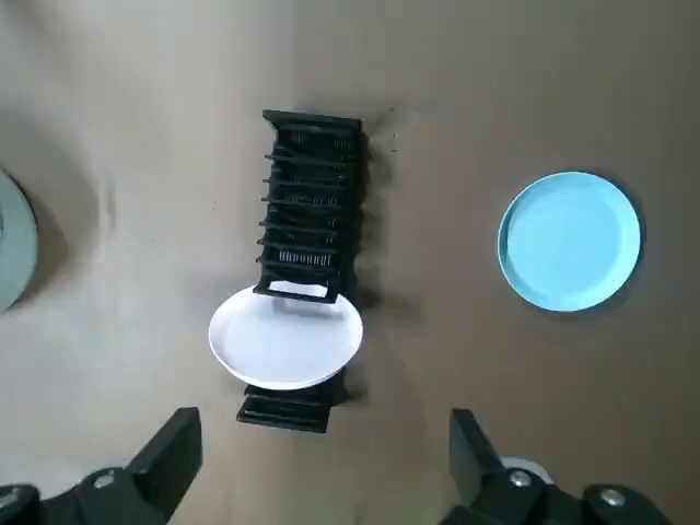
Looking through the camera, the spot at pixel (627, 191) is about 56.1 cm away.
Between the spot at pixel (276, 73) and the spot at pixel (503, 179), the distance is 34.0 cm.
Seen from the camera, the spot at pixel (365, 238) lies at a depth of 59.2 cm.
